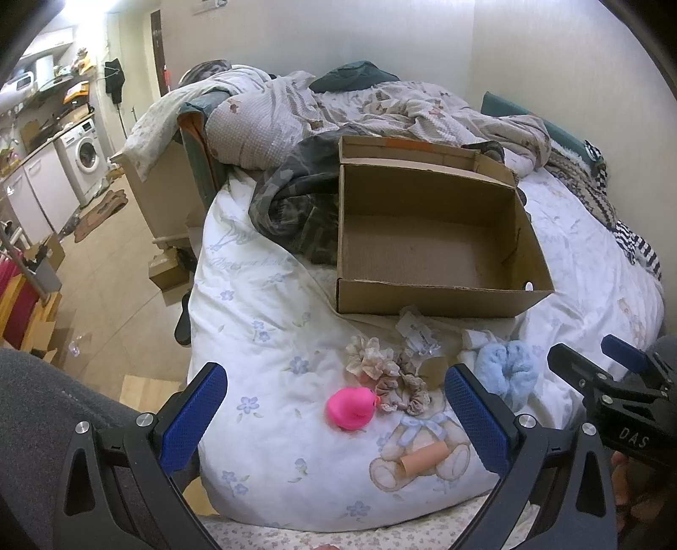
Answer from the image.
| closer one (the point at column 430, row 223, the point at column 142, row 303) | The point at column 430, row 223. |
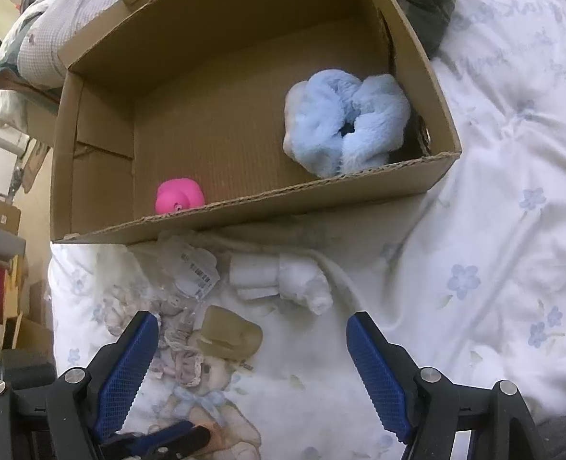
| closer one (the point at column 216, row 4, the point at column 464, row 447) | The point at column 464, row 447. |
